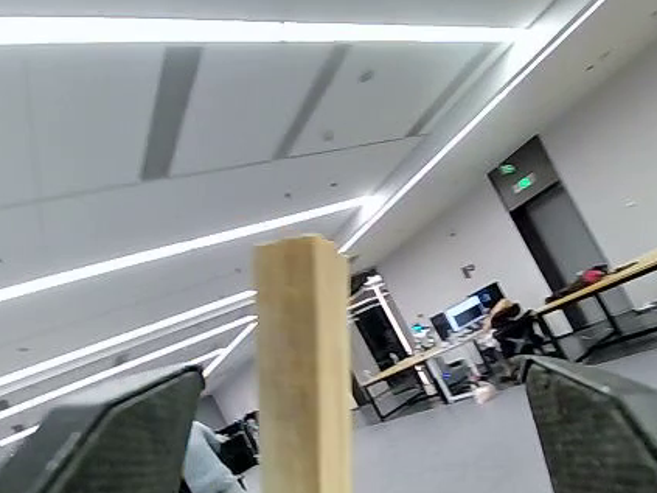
**Question:** How far is the spot at (x=162, y=478) from where the picture was taken?
A. 2 inches B. 3 inches
**Answer:** B. 3 inches

**Question:** Q: distance between the spot at (x=70, y=492) and the spot at (x=555, y=383)?
A. 3 inches B. 2 inches
**Answer:** A. 3 inches

**Question:** Give the depth of the spot at (x=298, y=325) relative to the camera.
A. 9 inches B. 18 inches C. 5 inches D. 37 inches
**Answer:** C. 5 inches

**Question:** How far from the spot at (x=162, y=478) is the spot at (x=625, y=447)?
A. 2 inches B. 7 inches C. 4 inches D. 3 inches
**Answer:** D. 3 inches

**Question:** the depth at the spot at (x=625, y=447)?
A. 2 inches B. 5 inches C. 1 inch
**Answer:** A. 2 inches

